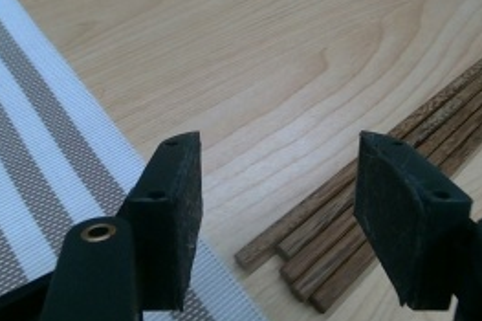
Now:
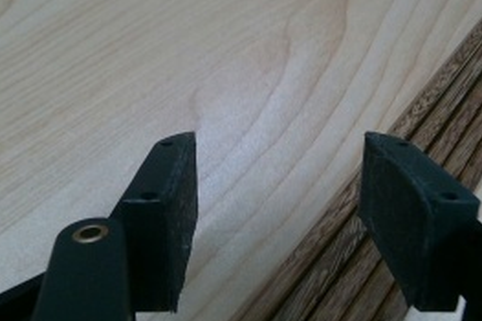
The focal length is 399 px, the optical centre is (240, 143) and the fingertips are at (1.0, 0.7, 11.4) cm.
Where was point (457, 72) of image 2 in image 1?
out of view
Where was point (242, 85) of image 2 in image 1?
[342, 66]
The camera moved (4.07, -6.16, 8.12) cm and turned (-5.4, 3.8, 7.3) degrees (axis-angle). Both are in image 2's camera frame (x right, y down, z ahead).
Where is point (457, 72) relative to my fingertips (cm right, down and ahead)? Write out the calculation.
In image 1: out of view, so can't triangulate
Estimated depth ≈ 15.6 cm
Right of the camera = (x − centre x) × depth ÷ focal length = (457 − 240) × 15.6 ÷ 399 = 8.5 cm
Down from the camera = (y − centre y) × depth ÷ focal length = (72 − 143) × 15.6 ÷ 399 = -2.8 cm
From the fingertips = (right, down, depth) − fingertips = (8.5, -2.8, 15.6) − (1.0, 0.7, 11.4) = (7.5, -3.5, 4.2) cm
Is that point where the fingertips would close? no
